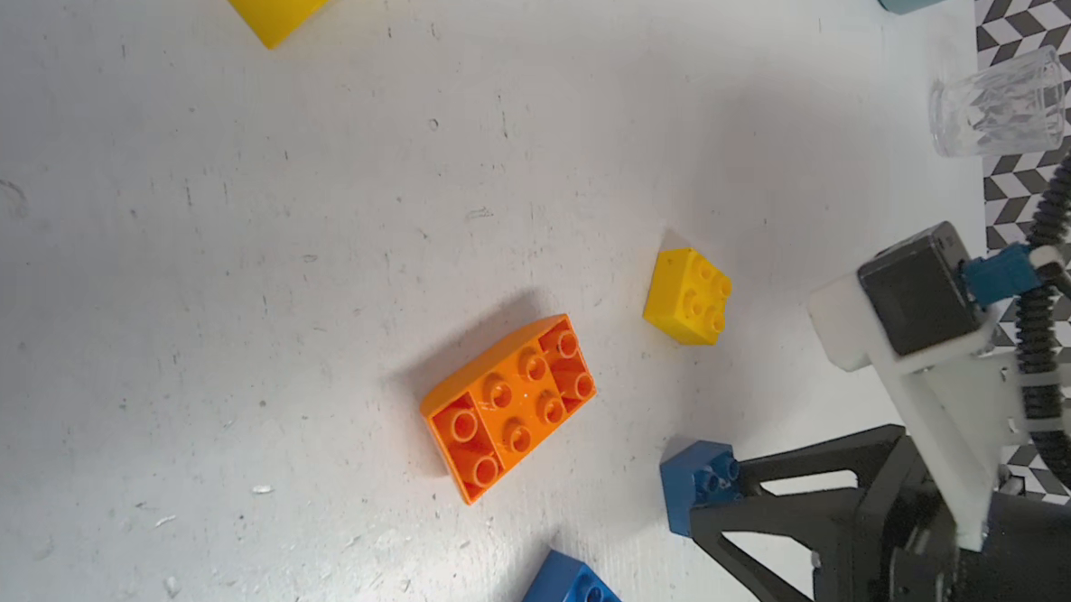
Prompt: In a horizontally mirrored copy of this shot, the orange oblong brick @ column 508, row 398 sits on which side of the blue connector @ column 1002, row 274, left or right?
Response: right

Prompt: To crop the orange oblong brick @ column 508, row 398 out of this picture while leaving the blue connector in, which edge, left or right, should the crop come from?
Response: left

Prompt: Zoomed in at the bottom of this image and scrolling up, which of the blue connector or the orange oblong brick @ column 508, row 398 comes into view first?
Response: the orange oblong brick

